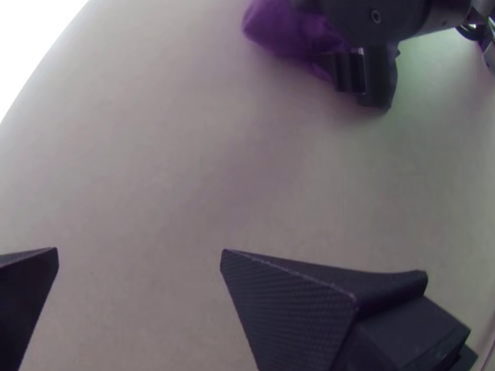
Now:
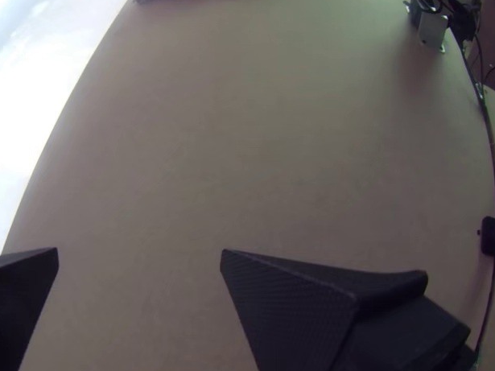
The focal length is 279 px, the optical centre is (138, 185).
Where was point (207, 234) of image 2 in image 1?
[257, 198]
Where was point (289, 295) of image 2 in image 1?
on the gripper
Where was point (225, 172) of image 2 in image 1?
[289, 124]
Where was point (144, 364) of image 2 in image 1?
[143, 356]
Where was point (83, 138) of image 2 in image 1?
[99, 48]
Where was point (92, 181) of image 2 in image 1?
[104, 101]
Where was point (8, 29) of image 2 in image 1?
out of view
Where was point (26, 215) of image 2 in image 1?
[10, 135]
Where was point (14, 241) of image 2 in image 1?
out of view
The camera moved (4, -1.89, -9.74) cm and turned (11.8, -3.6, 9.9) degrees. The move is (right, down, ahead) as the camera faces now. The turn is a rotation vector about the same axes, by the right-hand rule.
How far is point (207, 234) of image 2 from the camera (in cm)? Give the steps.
Same point in image 1: (257, 198)
Lens distortion: too large to triangulate
Depth ≈ 30.6 cm
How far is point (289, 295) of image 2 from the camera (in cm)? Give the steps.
Same point in image 1: it moves with the camera, so can't triangulate
Depth ≈ 6.2 cm
